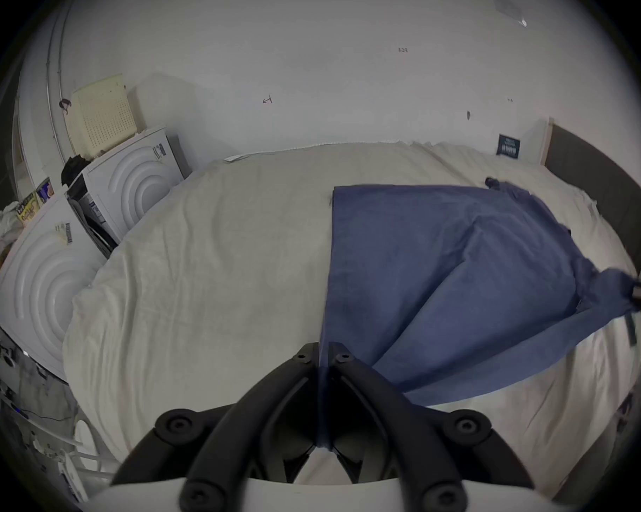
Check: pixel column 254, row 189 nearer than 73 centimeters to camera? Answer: yes
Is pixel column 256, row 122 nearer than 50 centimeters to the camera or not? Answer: no
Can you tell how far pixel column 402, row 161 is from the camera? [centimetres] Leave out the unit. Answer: 57
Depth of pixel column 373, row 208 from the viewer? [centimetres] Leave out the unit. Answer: 33
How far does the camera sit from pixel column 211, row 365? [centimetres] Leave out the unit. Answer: 20
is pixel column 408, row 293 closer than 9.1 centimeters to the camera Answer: no
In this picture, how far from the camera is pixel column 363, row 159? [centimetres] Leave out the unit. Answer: 60
